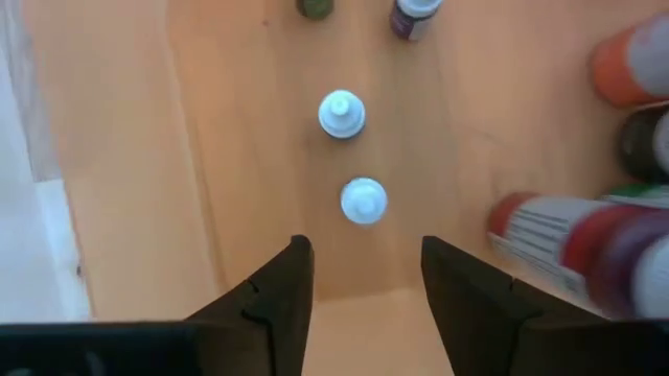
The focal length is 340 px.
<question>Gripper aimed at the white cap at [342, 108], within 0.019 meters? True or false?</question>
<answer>False</answer>
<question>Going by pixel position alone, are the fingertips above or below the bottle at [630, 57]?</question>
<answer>In the frame, the fingertips are below the bottle at [630, 57].</answer>
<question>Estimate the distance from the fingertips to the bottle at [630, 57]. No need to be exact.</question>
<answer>About 13 centimeters straight-line.</answer>
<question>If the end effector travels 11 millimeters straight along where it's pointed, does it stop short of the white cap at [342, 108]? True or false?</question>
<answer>True</answer>
